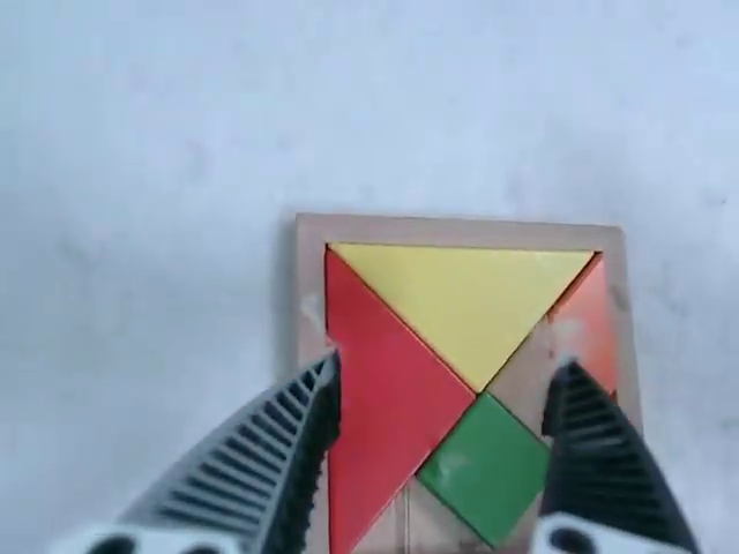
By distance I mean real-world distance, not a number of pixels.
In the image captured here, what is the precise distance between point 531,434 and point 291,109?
0.435ft

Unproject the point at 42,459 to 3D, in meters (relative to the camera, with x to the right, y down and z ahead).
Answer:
(-0.091, 0.051, 0.146)

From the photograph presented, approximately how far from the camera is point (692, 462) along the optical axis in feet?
0.627

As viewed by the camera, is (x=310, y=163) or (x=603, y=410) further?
(x=310, y=163)

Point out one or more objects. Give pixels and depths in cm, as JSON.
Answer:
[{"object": "red triangle", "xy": [381, 394], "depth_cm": 15.8}, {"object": "square wooden tray", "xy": [462, 223], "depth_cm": 17.3}, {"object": "yellow triangle", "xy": [462, 294], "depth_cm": 16.8}]

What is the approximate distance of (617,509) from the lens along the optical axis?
0.084 m

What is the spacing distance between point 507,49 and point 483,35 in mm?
11

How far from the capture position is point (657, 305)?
19.7 cm

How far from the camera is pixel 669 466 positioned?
189mm

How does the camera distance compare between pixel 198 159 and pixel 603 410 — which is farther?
pixel 198 159

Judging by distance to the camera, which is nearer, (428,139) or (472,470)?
(472,470)

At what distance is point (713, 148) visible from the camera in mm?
214

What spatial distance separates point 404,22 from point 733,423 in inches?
7.64

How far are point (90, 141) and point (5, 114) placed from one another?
0.025 m

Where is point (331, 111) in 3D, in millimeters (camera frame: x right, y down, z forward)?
(-13, -57, 180)

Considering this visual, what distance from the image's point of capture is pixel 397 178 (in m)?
0.181

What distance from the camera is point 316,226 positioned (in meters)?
0.163

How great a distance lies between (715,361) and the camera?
200 mm
